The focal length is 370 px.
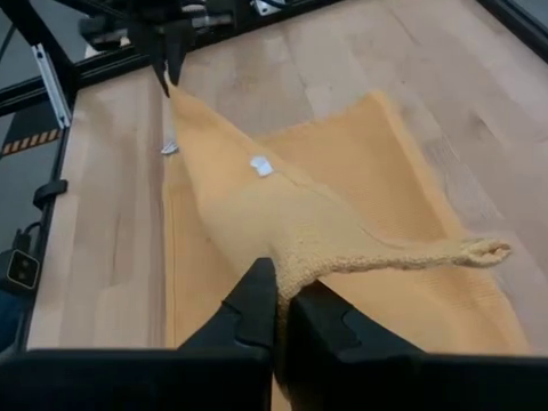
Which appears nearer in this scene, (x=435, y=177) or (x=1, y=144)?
(x=435, y=177)

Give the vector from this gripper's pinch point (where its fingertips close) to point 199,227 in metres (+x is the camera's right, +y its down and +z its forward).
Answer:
(-0.097, 0.009, 0.355)

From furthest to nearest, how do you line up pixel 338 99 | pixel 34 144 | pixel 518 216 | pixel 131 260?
pixel 34 144
pixel 338 99
pixel 131 260
pixel 518 216

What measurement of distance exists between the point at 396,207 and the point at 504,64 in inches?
10.74

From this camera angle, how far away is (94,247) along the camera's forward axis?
18.99 inches

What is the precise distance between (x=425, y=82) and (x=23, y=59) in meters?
3.18

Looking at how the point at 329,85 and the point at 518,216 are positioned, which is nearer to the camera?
the point at 518,216

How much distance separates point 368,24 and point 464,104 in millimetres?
238

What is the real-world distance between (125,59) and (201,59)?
16.1 centimetres

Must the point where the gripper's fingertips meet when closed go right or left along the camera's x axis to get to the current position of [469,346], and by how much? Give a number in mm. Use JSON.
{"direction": "right", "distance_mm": 167}

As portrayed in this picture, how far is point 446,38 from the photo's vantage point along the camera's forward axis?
22.72 inches

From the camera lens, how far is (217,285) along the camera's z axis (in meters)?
0.41

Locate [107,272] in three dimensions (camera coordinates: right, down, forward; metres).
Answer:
(-0.212, 0.085, 0.455)

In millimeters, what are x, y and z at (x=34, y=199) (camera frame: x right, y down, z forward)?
(-377, -10, 552)

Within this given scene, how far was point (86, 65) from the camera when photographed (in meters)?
0.72

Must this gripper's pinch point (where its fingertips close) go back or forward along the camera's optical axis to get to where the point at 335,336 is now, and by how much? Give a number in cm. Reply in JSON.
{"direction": "back", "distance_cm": 4.5}

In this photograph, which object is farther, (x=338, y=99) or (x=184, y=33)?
(x=338, y=99)

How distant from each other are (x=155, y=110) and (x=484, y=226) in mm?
510

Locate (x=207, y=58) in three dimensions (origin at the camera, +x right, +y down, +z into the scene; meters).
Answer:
(-0.124, -0.271, 0.679)

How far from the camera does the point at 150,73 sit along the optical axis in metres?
0.69

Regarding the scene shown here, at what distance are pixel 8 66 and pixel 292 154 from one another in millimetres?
3162

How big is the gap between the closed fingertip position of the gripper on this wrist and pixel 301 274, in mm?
21

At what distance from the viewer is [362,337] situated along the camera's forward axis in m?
0.06

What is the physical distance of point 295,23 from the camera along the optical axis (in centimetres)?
68.2

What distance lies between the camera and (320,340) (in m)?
0.07

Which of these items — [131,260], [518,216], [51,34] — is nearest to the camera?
[518,216]

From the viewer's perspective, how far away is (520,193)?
0.41m
